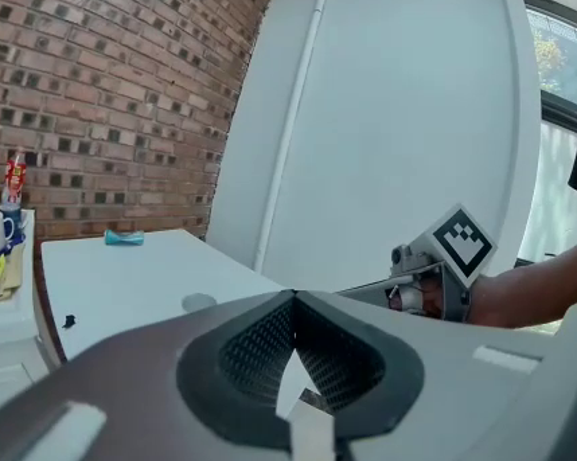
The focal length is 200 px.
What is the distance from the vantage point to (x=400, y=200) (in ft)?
2.238

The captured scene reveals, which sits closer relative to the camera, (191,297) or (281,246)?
(191,297)

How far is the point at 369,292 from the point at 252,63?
126.5 cm

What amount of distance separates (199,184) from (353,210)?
784 mm

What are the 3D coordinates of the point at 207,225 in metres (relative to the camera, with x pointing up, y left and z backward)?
(0.023, 0.482, -1.181)

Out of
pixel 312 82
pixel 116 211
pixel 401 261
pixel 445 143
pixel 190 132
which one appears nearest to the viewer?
pixel 401 261

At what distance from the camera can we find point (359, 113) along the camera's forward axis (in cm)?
69.5

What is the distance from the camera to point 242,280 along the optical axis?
69.7 cm

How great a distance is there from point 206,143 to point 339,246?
0.825m

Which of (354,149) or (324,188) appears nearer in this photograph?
(354,149)

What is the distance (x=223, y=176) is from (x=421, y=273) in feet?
3.557

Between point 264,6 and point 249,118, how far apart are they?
77.4 cm

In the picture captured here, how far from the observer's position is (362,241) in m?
0.772

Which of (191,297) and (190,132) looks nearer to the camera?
(191,297)

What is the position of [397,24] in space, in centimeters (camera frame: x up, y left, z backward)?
(86.8, -47.7, -53.2)

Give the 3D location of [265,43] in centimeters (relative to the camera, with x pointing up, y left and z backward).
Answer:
(103.8, 14.1, -84.5)

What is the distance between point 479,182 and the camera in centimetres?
53.4

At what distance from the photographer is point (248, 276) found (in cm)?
72.9

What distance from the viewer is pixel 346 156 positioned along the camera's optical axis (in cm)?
75.1

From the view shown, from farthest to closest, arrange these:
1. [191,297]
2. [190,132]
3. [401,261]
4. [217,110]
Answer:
[217,110]
[190,132]
[191,297]
[401,261]

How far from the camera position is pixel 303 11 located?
2.330 feet

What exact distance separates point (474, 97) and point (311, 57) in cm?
73.3

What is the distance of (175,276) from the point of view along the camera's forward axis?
59.1 cm
